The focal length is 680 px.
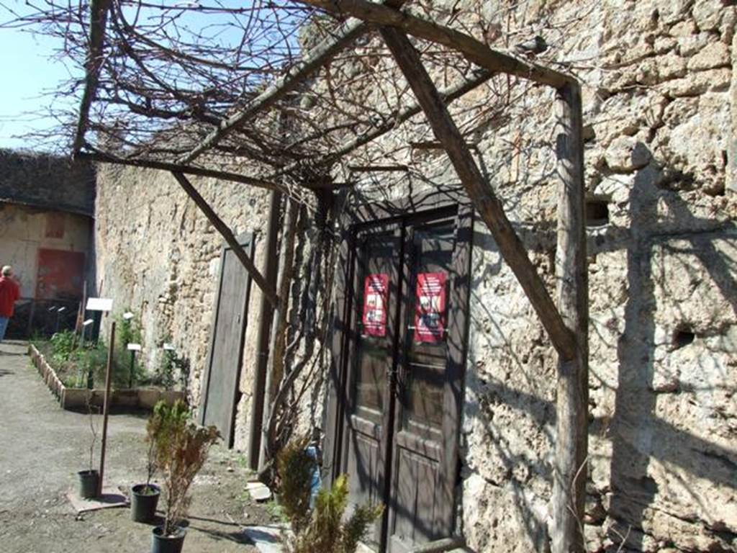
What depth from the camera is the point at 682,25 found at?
8.24ft

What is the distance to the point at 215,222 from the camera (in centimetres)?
519

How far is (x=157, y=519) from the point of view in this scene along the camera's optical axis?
4.45 meters

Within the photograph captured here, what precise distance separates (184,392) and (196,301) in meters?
1.08

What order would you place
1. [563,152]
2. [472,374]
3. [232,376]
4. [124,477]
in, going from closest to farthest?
[563,152] < [472,374] < [124,477] < [232,376]

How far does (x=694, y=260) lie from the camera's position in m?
2.36

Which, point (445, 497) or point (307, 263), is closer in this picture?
point (445, 497)

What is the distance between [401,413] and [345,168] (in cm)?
175

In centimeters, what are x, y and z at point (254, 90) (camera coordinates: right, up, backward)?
(-61, 100, -365)

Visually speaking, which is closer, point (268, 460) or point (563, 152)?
point (563, 152)

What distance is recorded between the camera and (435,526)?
3.55 m

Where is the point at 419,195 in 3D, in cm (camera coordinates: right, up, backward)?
(31, 48, -404)

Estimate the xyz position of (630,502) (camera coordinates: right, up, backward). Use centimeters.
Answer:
(95, -82, -246)

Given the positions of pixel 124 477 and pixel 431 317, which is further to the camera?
pixel 124 477

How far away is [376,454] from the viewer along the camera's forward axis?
4.25m

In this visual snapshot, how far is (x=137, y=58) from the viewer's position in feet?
10.6

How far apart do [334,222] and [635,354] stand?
2959mm

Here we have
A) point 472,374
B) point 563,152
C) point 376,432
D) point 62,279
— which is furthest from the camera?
point 62,279

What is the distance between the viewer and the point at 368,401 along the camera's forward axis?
14.7 feet

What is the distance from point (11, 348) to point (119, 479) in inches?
364

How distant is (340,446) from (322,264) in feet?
4.56

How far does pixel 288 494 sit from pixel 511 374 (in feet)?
3.78

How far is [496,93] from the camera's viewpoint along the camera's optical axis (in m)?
3.31
